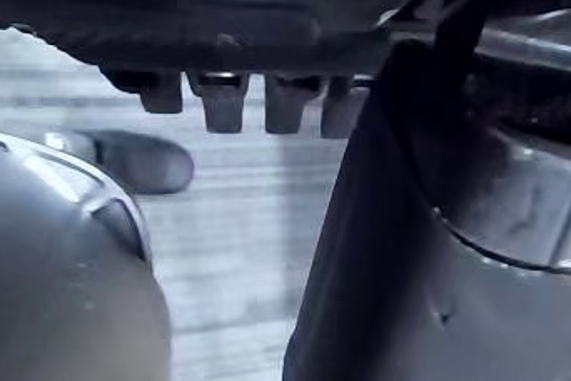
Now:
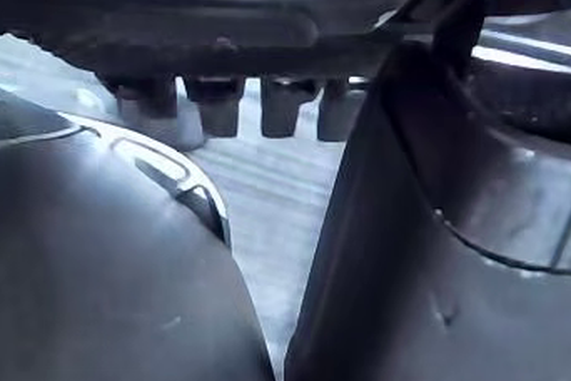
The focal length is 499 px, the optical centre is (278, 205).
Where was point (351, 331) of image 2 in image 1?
on the gripper
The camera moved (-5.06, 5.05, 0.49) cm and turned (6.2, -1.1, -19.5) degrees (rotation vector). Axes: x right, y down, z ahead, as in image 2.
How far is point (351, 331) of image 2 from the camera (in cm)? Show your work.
In image 1: it moves with the camera, so can't triangulate
Estimated depth ≈ 6.3 cm
